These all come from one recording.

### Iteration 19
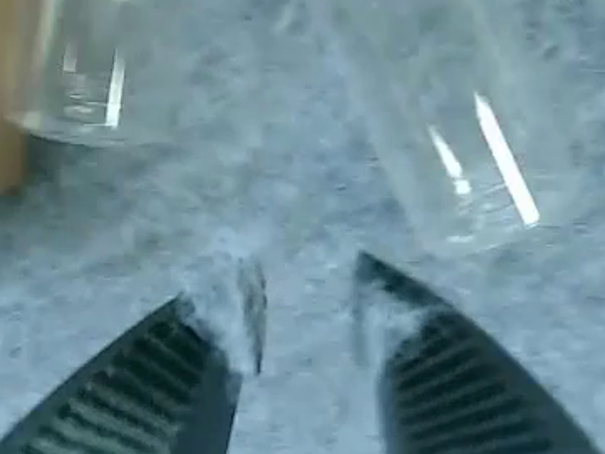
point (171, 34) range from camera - 21 centimetres.
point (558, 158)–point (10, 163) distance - 15 centimetres.

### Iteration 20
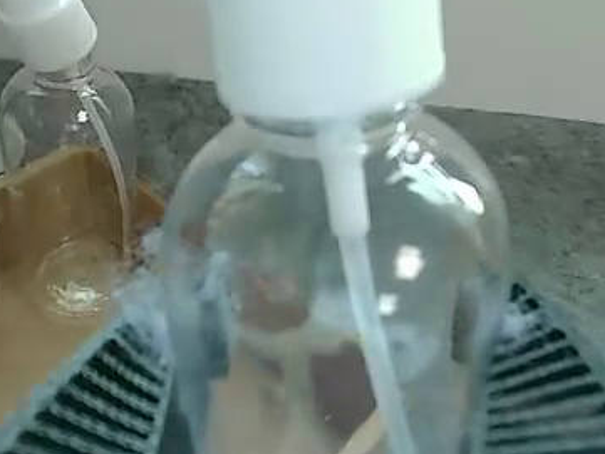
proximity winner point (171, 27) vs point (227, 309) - Point (227, 309).
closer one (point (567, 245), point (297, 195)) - Point (297, 195).
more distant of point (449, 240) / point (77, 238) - Point (77, 238).

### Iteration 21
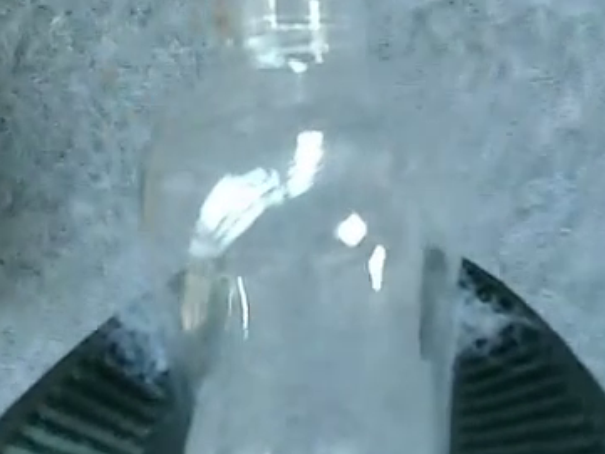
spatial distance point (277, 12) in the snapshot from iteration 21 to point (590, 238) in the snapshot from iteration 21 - 11 centimetres.
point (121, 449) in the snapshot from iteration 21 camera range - 9 centimetres.
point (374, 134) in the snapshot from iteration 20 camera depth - 8 centimetres.
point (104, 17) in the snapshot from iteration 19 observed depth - 21 centimetres.
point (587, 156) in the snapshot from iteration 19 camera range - 21 centimetres.
